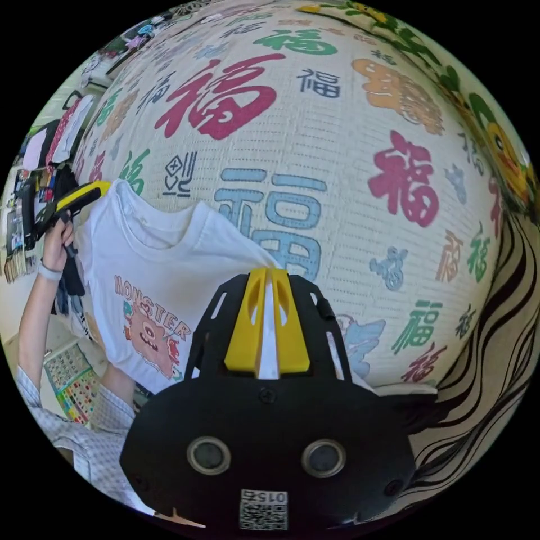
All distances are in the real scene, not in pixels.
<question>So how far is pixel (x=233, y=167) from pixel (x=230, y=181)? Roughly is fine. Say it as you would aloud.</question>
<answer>One centimetre</answer>
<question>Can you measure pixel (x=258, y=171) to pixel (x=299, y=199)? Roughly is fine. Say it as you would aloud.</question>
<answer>Four centimetres</answer>
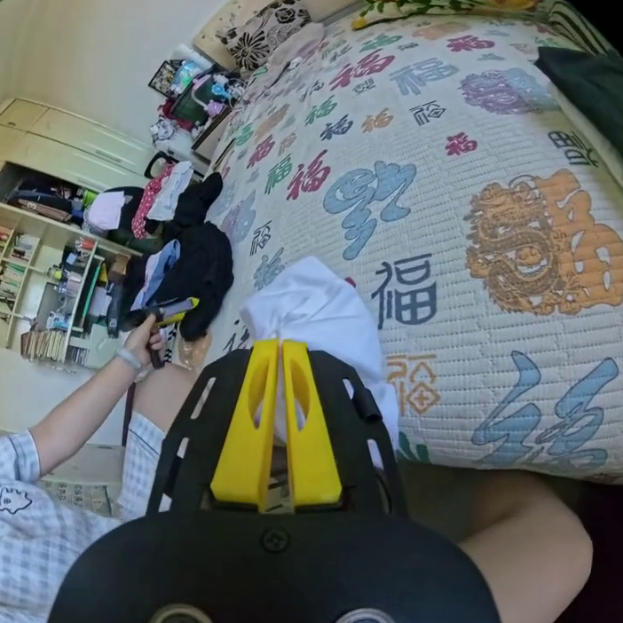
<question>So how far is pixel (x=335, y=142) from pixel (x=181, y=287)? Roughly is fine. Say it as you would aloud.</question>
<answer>Fifty-four centimetres</answer>
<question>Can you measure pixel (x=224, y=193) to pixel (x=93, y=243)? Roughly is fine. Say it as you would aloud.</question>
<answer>Two hundred fifteen centimetres</answer>
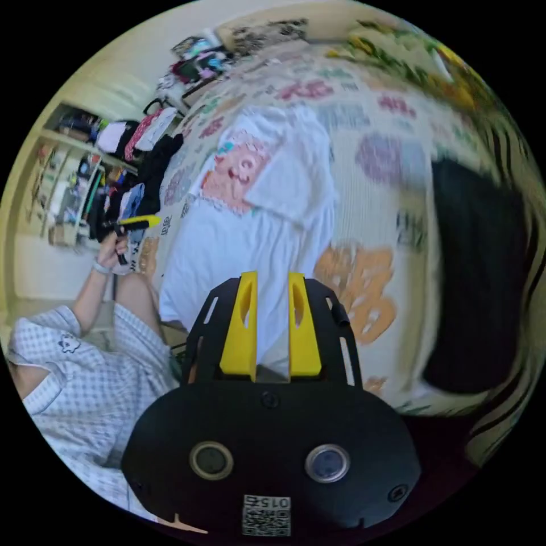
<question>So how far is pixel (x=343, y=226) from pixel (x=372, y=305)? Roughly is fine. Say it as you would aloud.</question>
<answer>Fifteen centimetres</answer>
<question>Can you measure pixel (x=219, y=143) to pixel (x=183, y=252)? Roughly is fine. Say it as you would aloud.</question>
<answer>Forty-one centimetres</answer>
